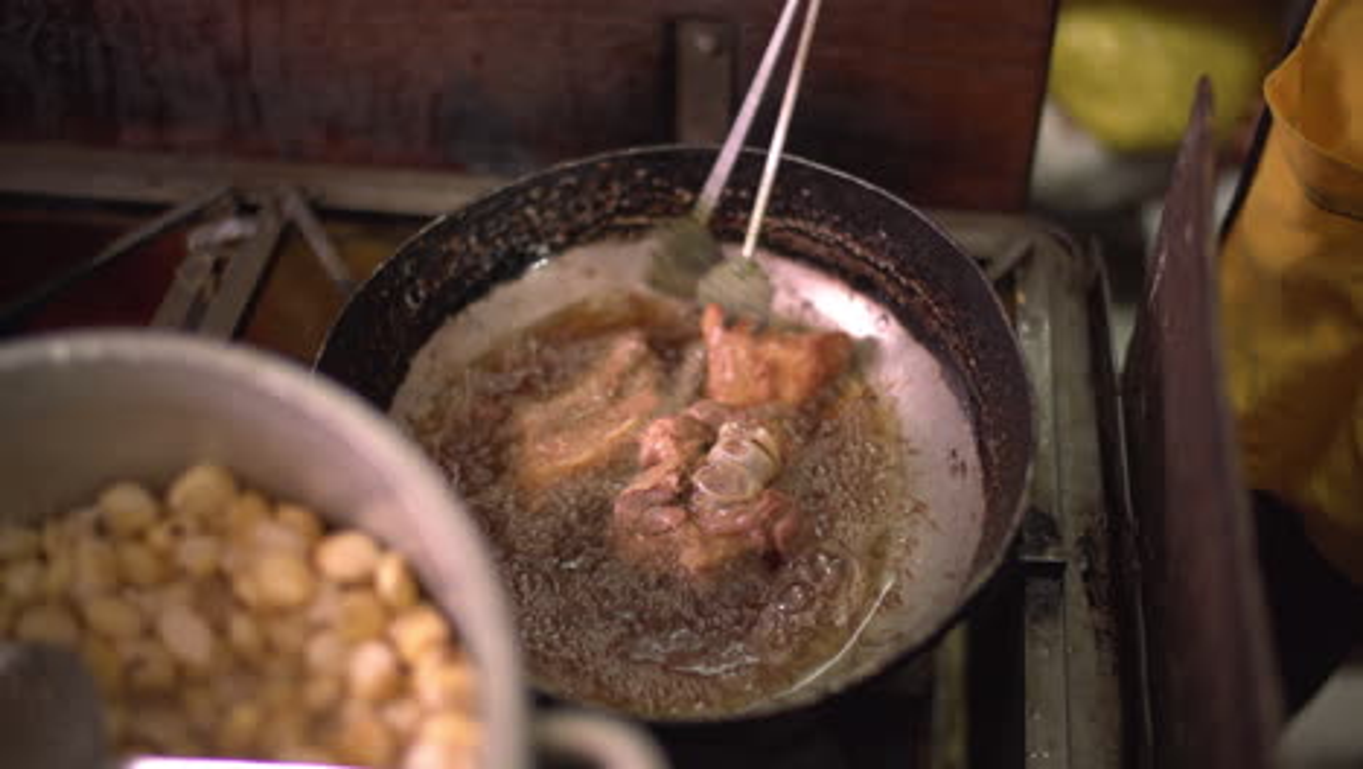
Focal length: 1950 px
<question>Find the true width of the black frying pan. Report lengths in cm.</question>
<answer>32.7 centimetres</answer>
<question>How wide is the fried pork piece located at x=706, y=493 from the gripper's point of view, in cm?</question>
<answer>8.6 centimetres</answer>
